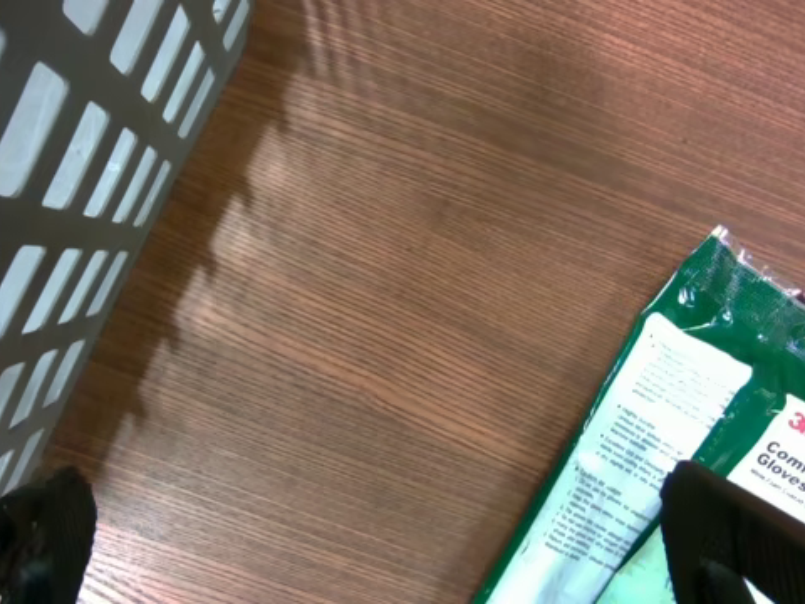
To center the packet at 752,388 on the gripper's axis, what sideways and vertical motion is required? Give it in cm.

16.8 cm right, 6.9 cm down

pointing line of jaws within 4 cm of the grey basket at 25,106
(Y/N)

N

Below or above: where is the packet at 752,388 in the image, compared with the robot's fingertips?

above

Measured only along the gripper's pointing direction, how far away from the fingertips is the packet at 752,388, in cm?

13.1 cm

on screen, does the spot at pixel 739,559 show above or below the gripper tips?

below

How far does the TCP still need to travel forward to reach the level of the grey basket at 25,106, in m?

0.039 m

